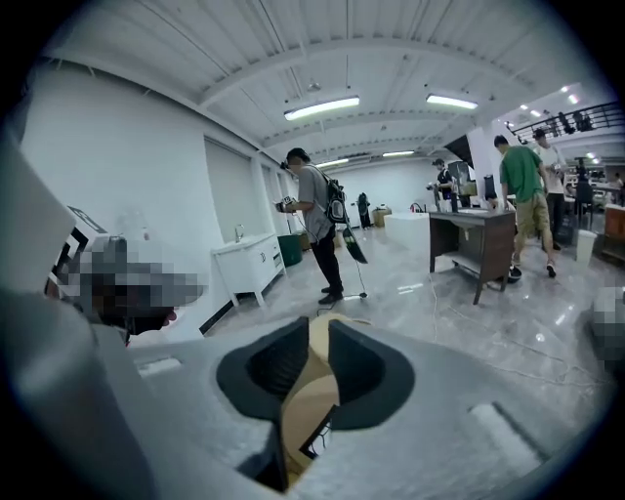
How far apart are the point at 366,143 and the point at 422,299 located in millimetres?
4856

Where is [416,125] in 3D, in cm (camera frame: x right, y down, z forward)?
(275.9, -331.2, 291.0)

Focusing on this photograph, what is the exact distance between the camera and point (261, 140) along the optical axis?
2.862 meters

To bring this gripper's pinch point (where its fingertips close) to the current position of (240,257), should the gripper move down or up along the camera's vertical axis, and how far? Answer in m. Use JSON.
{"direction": "down", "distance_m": 0.081}

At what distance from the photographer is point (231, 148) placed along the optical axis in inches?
90.68

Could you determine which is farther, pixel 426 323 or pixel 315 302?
pixel 315 302

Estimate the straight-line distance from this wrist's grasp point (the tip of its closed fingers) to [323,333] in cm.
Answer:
44.8

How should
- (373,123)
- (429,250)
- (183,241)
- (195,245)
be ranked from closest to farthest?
(183,241), (195,245), (429,250), (373,123)

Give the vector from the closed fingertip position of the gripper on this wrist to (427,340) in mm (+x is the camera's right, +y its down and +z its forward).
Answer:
(778, 604, 671)

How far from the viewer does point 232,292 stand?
1750mm

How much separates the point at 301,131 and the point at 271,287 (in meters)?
3.283

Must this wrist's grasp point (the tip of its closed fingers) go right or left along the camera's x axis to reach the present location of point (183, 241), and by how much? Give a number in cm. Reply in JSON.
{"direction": "left", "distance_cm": 138.3}

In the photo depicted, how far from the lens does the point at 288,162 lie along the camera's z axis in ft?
4.189

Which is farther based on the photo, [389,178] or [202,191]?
[389,178]

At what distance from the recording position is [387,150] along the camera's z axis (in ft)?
14.320

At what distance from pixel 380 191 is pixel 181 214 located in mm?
5594

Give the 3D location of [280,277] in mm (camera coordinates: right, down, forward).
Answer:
(-621, 564, 2527)

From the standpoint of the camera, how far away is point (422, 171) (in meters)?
4.554

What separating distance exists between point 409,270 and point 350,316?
1.154m

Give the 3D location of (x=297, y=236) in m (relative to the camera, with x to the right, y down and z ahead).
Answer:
(-0.368, -0.177, 2.881)

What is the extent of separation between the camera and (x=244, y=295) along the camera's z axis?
2072 millimetres

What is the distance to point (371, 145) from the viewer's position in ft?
13.411

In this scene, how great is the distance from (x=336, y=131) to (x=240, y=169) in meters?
2.522

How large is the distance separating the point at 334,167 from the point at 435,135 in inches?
144.60

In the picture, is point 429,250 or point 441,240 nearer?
point 441,240

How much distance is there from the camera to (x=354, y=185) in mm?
5073

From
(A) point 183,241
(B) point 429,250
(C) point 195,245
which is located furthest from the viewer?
(B) point 429,250
